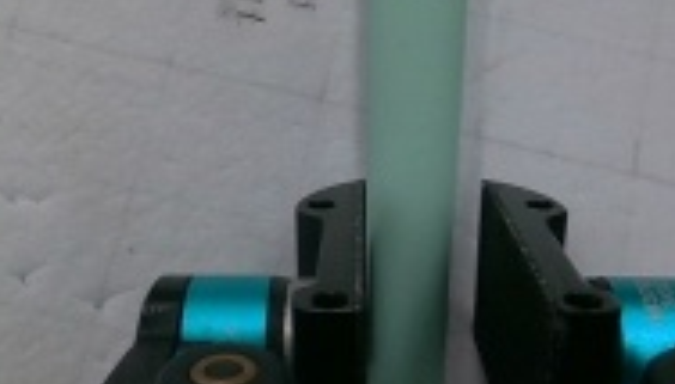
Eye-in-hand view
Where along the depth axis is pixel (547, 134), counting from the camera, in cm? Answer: 12 cm or so.
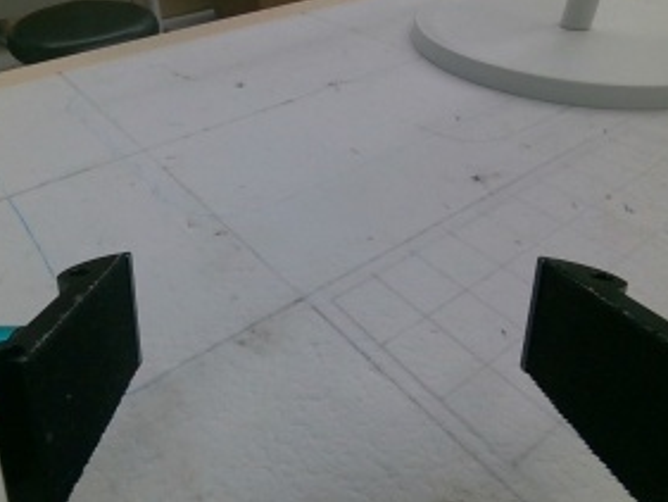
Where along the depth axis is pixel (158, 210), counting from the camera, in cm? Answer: 20 cm or so.
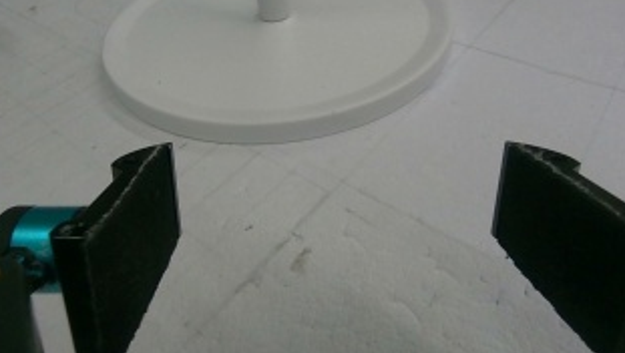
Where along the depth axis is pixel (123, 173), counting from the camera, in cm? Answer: 8 cm or so.
